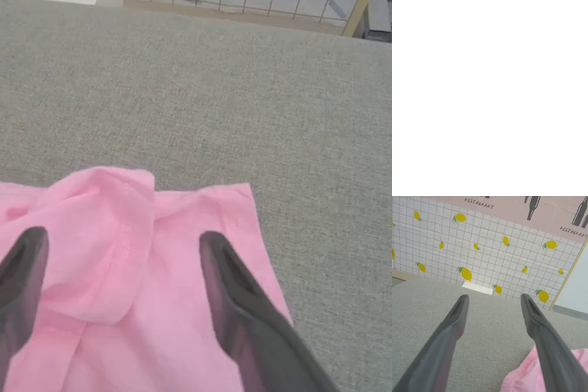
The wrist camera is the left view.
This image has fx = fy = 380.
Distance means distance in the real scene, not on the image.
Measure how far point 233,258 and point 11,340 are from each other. 2.1 inches
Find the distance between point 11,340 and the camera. 2.9 inches
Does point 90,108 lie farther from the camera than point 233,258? yep
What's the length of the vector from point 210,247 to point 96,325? 3.9 inches
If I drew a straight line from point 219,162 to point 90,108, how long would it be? 3.7 inches
